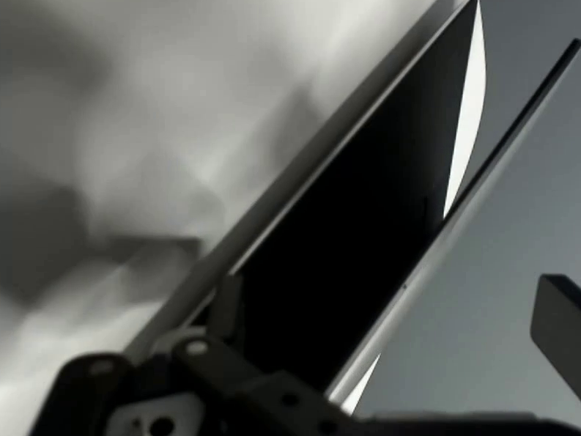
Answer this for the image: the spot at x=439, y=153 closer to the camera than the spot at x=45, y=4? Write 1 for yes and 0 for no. 0
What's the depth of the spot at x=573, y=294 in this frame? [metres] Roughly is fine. about 0.14 meters
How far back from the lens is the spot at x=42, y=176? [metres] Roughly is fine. about 0.11 meters
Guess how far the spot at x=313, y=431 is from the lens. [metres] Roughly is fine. about 0.08 meters
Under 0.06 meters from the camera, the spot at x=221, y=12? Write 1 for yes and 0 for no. 0
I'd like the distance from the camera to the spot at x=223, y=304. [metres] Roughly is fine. about 0.14 meters
